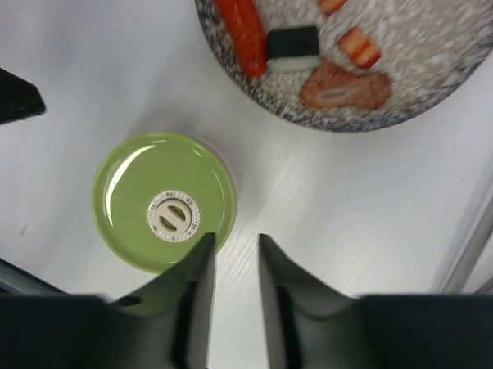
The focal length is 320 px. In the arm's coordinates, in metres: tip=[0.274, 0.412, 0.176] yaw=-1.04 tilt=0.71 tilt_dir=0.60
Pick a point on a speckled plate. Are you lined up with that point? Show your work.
Speckled plate: pixel (434, 41)
Spot straight below the gripper: (248, 191)
Offset right in the image ≈ 0.165 m
Offset up in the image ≈ 0.134 m
Image right, in the arm's axes = (cos(yaw), sin(yaw)) = (cos(-1.04), sin(-1.04)) = (0.506, -0.862)
Image up, in the arm's axes = (-sin(yaw), cos(yaw)) = (0.862, 0.506)
Move = offset right × image right + offset up × image up = 0.165 × (0.506, -0.862) + 0.134 × (0.862, 0.506) = (0.199, -0.074) m
Goal = tip + move = (0.274, 0.412) + (0.199, -0.074) = (0.473, 0.338) m
Distance to move = √(0.199² + (-0.074)²) = 0.212 m
Lined up (within 0.02 m)? 0.212 ≥ 0.02, so no
